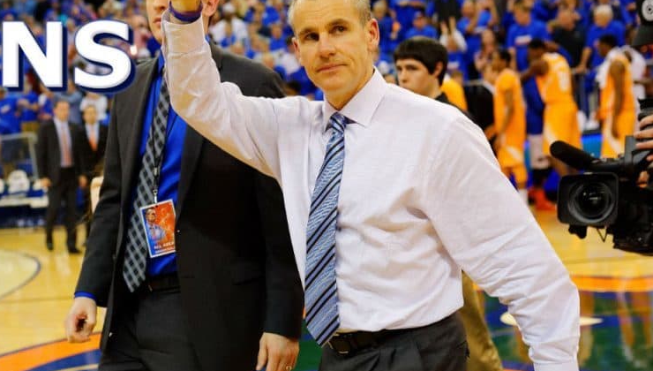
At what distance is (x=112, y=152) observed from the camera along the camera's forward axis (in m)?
2.92

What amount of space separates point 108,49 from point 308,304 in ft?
6.64

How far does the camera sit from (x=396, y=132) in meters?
2.22

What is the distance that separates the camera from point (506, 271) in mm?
2151

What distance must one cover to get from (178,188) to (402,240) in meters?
0.78

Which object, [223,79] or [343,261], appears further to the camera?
[223,79]

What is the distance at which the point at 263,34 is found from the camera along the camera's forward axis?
17397 mm

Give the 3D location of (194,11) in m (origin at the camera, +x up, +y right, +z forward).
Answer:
(0.40, -0.31, 2.23)

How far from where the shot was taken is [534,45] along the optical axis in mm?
11659

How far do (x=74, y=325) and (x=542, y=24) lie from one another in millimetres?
11637

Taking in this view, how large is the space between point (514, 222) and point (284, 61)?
1332cm

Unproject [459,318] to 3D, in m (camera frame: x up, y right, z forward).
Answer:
(-0.32, 0.32, 2.33)

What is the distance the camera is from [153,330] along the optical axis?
270 centimetres

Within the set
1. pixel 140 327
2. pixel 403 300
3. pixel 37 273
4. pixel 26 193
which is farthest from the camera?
pixel 26 193

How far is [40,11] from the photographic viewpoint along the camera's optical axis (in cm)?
2240

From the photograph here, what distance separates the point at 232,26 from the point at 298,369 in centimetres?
1268

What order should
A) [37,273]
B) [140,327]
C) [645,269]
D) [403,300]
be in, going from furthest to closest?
[37,273]
[645,269]
[140,327]
[403,300]

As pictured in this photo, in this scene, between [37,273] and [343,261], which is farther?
[37,273]

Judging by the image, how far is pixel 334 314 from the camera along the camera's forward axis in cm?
221

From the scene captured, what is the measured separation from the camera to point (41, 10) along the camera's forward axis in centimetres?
2242

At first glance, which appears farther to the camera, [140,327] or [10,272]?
[10,272]

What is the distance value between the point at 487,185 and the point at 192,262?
2.96 ft

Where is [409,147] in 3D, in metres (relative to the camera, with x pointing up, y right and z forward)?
(0.09, 0.18, 2.18)
